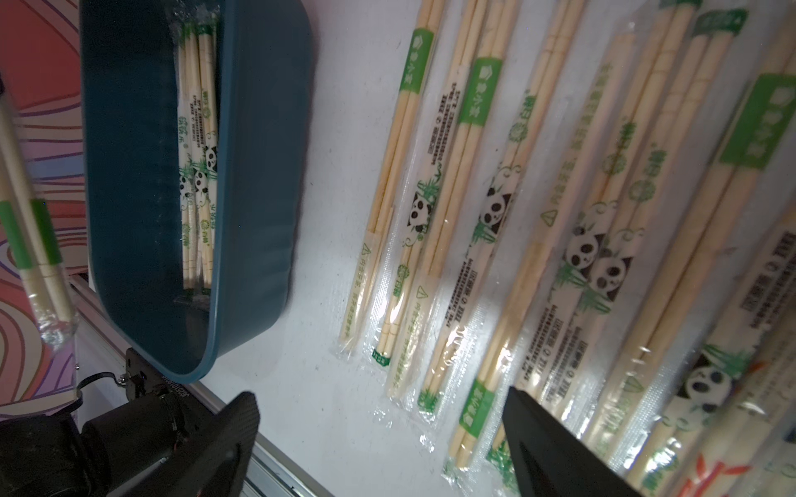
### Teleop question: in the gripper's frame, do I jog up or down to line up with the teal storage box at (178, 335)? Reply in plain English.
Move down.

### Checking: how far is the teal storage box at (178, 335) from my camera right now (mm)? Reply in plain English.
The depth is 204 millimeters.

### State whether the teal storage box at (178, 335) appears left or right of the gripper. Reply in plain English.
left

